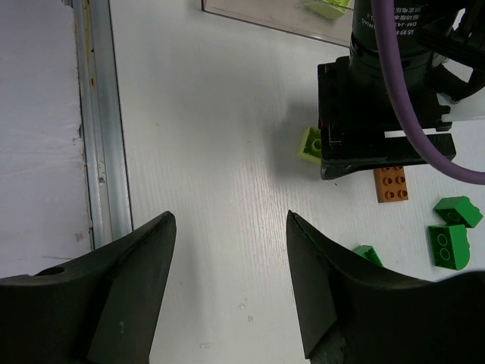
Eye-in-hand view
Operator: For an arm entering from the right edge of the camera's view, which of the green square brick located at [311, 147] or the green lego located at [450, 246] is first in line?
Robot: The green lego
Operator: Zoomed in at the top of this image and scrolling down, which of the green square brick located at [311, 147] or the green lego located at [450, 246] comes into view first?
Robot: The green square brick
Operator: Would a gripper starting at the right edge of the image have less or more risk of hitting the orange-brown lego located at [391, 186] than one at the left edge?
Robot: More
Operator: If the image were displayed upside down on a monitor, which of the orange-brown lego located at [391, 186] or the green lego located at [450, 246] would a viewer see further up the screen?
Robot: The green lego
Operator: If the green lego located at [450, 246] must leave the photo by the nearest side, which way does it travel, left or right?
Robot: Right
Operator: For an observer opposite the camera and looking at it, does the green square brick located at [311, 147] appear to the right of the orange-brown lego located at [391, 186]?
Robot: Yes
